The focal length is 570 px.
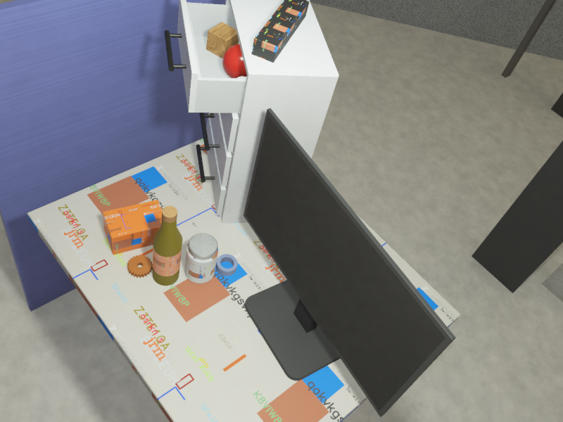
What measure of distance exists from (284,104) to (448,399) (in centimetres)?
141.5

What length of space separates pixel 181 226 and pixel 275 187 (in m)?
0.35

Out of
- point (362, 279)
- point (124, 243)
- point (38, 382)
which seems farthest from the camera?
point (38, 382)

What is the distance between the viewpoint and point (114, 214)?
4.236 ft

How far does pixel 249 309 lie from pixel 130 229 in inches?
12.61

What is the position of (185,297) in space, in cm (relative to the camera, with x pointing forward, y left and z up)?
(126.9, 21.4, -19.4)

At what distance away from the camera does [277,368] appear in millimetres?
1206

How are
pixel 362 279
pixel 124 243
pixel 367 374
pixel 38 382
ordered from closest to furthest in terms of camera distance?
1. pixel 362 279
2. pixel 367 374
3. pixel 124 243
4. pixel 38 382

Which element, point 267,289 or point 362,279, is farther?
point 267,289

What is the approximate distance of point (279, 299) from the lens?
130.0 centimetres

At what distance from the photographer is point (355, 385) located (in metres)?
1.22

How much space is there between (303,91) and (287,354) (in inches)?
21.74

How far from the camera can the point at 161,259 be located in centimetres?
120.0

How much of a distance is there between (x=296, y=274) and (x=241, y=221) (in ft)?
0.96

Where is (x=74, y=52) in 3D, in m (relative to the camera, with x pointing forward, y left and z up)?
(1.345, 0.488, 0.375)

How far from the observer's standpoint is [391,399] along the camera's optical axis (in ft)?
3.37

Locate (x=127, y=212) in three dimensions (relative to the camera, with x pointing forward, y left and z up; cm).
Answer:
(130.2, 35.2, -0.4)

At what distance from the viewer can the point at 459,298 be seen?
2354 mm

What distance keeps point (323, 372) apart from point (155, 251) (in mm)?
440

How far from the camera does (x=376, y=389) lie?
106.2cm

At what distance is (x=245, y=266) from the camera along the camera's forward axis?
135.2 centimetres

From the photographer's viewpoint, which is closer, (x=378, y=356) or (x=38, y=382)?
(x=378, y=356)
